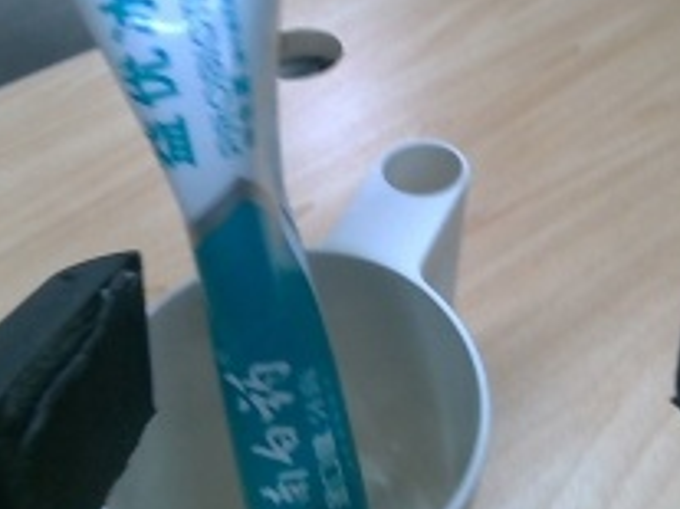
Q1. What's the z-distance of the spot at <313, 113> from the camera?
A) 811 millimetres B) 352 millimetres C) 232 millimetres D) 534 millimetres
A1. B

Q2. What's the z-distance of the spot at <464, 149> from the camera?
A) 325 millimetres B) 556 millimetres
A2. A

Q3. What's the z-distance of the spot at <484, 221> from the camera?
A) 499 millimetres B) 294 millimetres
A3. B

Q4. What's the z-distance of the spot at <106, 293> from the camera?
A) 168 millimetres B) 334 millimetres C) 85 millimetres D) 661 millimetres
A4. C

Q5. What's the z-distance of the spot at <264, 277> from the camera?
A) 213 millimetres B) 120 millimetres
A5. B

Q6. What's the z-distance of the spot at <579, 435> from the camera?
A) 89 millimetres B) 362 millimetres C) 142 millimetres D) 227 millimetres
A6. D

